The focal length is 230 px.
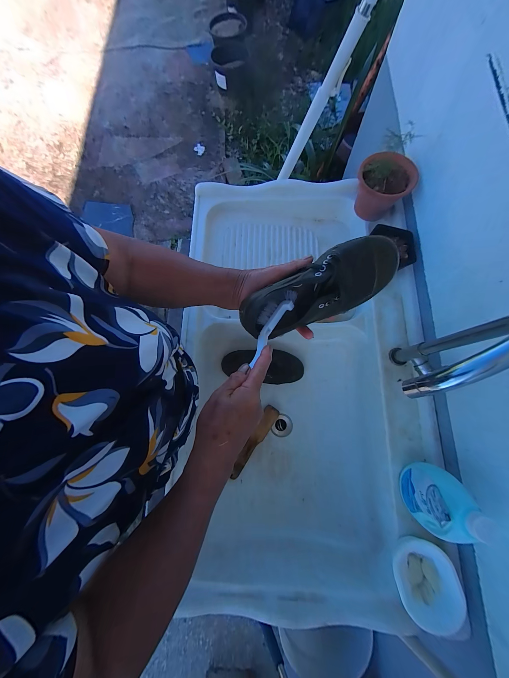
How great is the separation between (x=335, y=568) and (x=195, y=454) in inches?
19.97

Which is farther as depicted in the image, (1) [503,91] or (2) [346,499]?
(2) [346,499]

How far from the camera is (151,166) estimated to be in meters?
1.747

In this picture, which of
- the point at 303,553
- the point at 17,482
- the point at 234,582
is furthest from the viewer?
the point at 303,553

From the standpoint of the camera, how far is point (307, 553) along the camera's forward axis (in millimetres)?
527

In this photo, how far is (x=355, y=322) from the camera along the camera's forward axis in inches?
23.73

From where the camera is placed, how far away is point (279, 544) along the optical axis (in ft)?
1.791

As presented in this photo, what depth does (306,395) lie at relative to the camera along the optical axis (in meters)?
0.710

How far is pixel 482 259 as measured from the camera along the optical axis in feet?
1.285

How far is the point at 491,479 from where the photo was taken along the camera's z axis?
0.369 metres

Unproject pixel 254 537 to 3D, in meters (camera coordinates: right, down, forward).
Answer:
(0.000, 0.483, 0.555)

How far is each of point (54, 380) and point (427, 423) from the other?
2.082 feet

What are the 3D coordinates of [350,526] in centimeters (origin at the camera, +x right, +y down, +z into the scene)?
(24.0, 46.8, 57.1)

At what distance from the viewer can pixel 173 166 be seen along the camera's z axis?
173.7 centimetres

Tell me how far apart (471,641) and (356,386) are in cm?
47.0

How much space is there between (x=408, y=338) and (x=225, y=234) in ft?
1.929

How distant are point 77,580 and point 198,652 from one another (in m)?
1.412

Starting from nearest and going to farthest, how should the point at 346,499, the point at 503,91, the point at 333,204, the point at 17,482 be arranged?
the point at 17,482, the point at 503,91, the point at 346,499, the point at 333,204

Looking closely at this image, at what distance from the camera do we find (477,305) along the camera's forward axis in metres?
0.396

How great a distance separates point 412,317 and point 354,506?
19.60 inches

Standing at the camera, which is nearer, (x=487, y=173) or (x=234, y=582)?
(x=487, y=173)

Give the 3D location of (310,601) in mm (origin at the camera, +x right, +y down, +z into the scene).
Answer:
(106, 501, 435)

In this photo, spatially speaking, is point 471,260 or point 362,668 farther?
point 362,668
